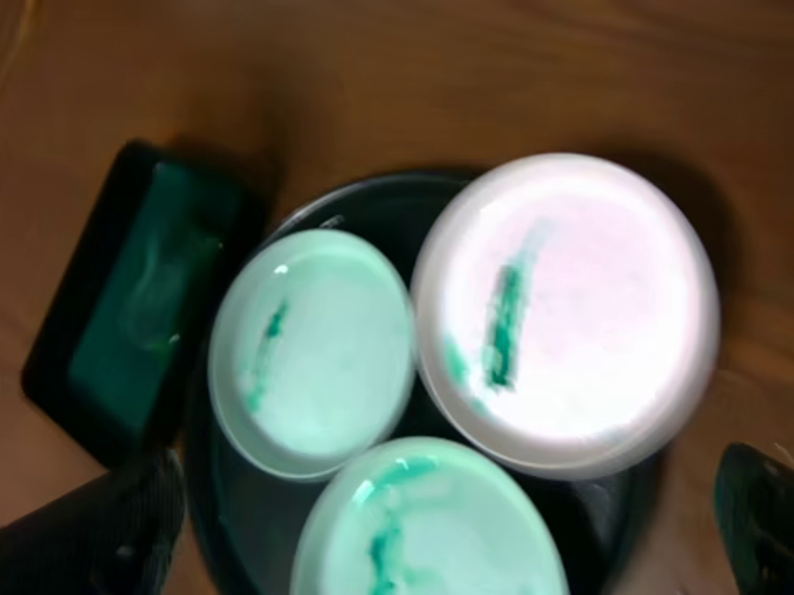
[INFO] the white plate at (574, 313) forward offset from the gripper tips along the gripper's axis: 8.5 inches
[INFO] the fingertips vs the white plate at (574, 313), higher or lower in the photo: lower
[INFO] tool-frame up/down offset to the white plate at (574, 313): 2.8 inches down
